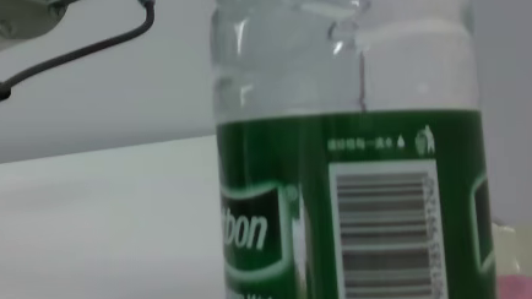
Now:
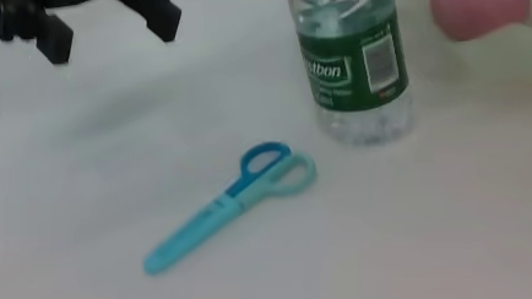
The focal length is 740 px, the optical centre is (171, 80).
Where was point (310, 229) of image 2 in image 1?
out of view
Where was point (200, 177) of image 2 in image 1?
out of view
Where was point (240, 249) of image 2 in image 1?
out of view
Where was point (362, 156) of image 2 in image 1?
out of view
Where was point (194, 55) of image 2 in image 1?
[119, 295]
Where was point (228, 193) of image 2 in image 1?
out of view
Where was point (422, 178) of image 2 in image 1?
out of view
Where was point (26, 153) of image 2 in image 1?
out of view
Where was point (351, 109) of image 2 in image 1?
out of view
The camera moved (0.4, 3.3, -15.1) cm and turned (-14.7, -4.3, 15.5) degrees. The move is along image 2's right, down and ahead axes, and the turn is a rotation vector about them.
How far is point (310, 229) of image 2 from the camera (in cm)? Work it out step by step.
Same point in image 1: out of view, so can't triangulate
Estimated depth ≈ 41.4 cm
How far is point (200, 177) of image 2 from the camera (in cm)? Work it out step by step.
Same point in image 1: out of view, so can't triangulate
Estimated depth ≈ 48.7 cm
